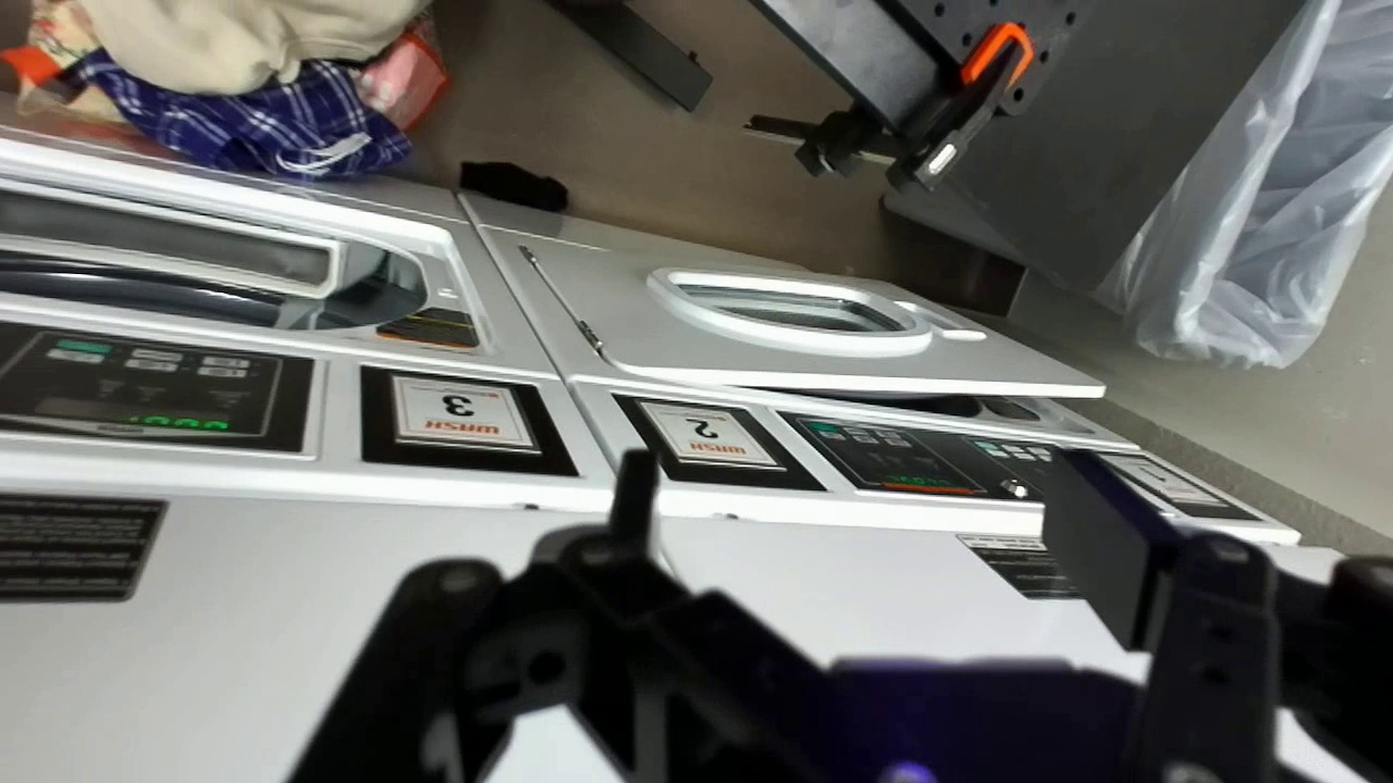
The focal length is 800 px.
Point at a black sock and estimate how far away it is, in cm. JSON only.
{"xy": [515, 184], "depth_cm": 134.5}
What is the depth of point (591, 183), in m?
1.393
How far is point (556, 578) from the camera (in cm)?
11.6
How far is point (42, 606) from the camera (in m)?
0.268
